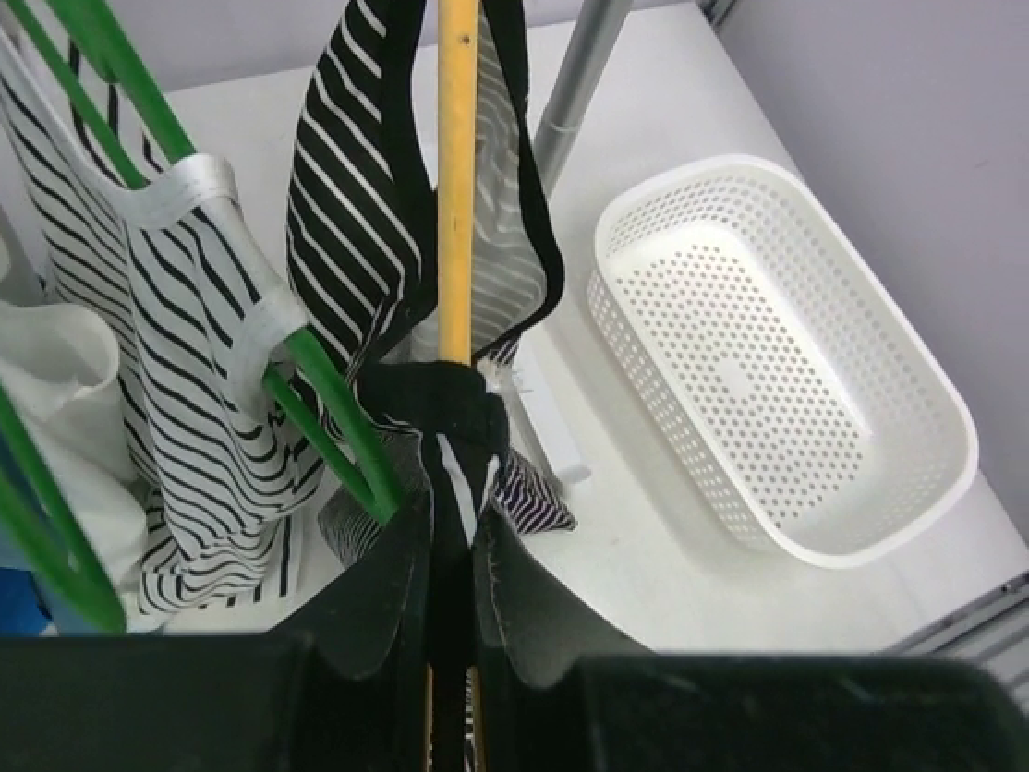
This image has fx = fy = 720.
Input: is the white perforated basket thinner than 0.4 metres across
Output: Yes
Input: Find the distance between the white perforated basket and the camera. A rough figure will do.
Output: 0.69 metres
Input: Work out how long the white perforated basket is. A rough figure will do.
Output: 0.36 metres
